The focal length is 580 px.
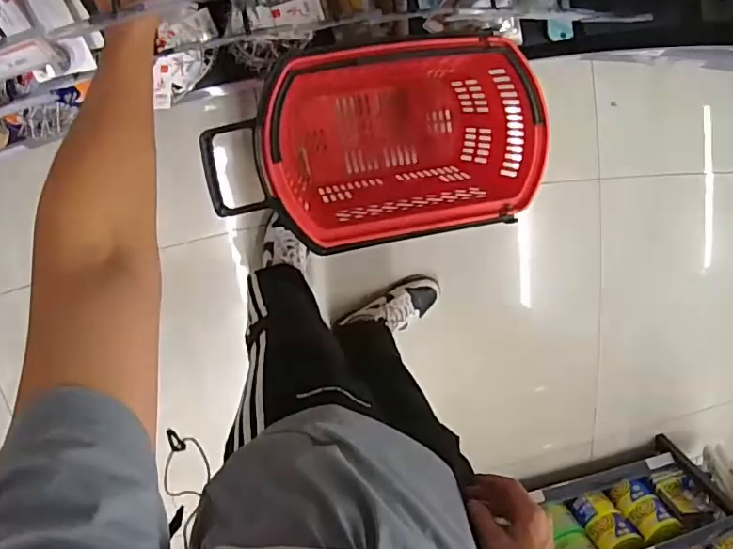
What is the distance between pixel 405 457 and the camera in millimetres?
494

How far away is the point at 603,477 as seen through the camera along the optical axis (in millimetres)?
1486

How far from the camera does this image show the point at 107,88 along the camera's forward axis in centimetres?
34.7

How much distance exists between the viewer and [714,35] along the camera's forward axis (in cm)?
59.7

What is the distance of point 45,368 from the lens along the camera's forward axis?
22.8 cm

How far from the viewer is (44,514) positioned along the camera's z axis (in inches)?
6.23

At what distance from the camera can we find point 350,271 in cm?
135.4

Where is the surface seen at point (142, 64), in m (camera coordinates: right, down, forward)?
(-0.159, -0.158, 0.378)

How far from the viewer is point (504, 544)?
47.5 centimetres

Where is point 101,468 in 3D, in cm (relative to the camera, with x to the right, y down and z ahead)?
(-9.7, 6.7, 18.5)

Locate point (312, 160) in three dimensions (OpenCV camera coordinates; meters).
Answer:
(-0.112, -0.241, 1.192)

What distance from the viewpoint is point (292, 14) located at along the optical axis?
0.921 meters
